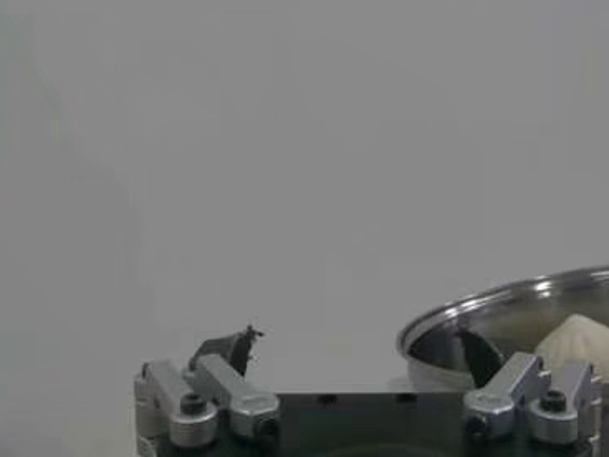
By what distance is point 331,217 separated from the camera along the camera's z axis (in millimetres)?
639

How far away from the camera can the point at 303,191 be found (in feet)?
2.09

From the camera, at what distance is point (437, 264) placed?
2.096 feet

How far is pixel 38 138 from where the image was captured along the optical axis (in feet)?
2.09

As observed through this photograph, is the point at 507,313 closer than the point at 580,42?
Yes

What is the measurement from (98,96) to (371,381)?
0.46 meters

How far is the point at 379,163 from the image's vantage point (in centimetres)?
63.2

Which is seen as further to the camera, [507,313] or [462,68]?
[462,68]

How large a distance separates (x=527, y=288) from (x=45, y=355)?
0.55 meters

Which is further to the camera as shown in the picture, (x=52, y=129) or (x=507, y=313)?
(x=52, y=129)

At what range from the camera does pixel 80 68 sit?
0.63 meters

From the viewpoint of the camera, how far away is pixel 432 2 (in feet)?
2.02

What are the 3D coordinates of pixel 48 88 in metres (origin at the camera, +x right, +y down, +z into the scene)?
(-0.293, -0.161, 0.633)

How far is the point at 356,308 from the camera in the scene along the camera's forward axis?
647 millimetres

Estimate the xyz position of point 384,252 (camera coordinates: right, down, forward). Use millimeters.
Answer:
(96, 28, 640)

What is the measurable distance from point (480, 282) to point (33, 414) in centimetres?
55.6

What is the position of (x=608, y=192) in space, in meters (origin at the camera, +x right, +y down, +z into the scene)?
(0.359, -0.042, 0.624)

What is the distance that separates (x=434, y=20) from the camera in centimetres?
61.7

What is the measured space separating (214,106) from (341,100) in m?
0.15

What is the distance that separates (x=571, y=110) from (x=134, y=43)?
0.51 m

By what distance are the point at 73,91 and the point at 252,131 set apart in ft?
0.69
